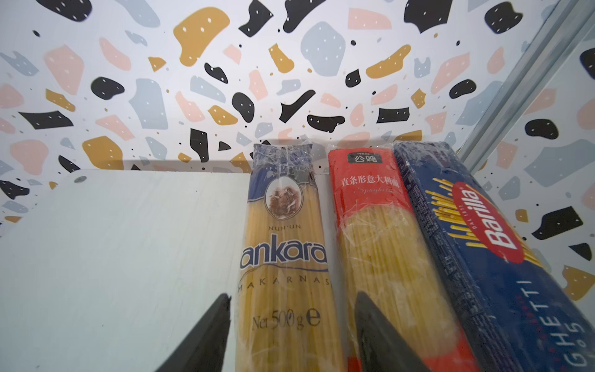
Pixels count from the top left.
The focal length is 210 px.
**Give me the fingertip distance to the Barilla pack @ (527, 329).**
154 mm in a straight line.

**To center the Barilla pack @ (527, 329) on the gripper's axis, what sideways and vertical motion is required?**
It's 147 mm right and 45 mm down.

